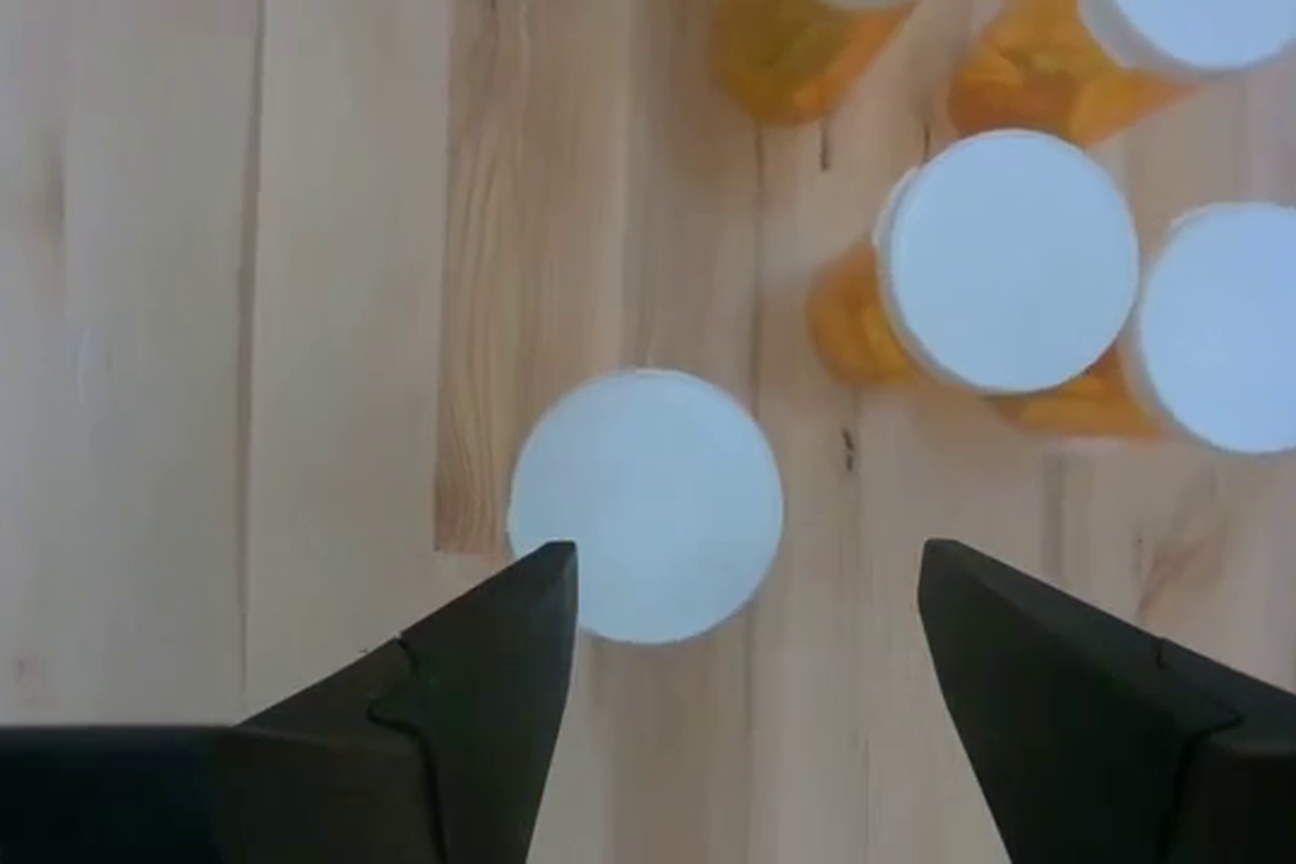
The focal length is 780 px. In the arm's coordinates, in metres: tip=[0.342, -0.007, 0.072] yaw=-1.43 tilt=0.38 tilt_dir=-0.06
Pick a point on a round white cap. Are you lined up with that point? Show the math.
Round white cap: at (1254, 339)
Spot straight below the gripper: (732, 551)
Offset right in the image ≈ 0.094 m
Offset up in the image ≈ 0.037 m
Image right, in the arm's axes = (cos(yaw), sin(yaw)) = (cos(-1.43), sin(-1.43)) = (0.140, -0.990)
Image up, in the arm's axes = (-sin(yaw), cos(yaw)) = (0.990, 0.140)
Move = offset right × image right + offset up × image up = 0.094 × (0.140, -0.990) + 0.037 × (0.990, 0.140) = (0.050, -0.088) m
Goal = tip + move = (0.342, -0.007) + (0.050, -0.088) = (0.392, -0.095) m
Length of the move = √(0.050² + (-0.088)²) = 0.101 m
Lined up (within 0.02 m)? 0.101 ≥ 0.02, so no
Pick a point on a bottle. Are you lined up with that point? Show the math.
Bottle: at (1076, 63)
Spot straight below the gripper: (732, 551)
Offset right in the image ≈ 0.072 m
Offset up in the image ≈ 0.094 m
Image right, in the arm's axes = (cos(yaw), sin(yaw)) = (cos(-1.43), sin(-1.43)) = (0.140, -0.990)
Image up, in the arm's axes = (-sin(yaw), cos(yaw)) = (0.990, 0.140)
Move = offset right × image right + offset up × image up = 0.072 × (0.140, -0.990) + 0.094 × (0.990, 0.140) = (0.103, -0.058) m
Goal = tip + move = (0.342, -0.007) + (0.103, -0.058) = (0.445, -0.065) m
Length of the move = √(0.103² + (-0.058)²) = 0.118 m
Lined up (within 0.02 m)? 0.118 ≥ 0.02, so no
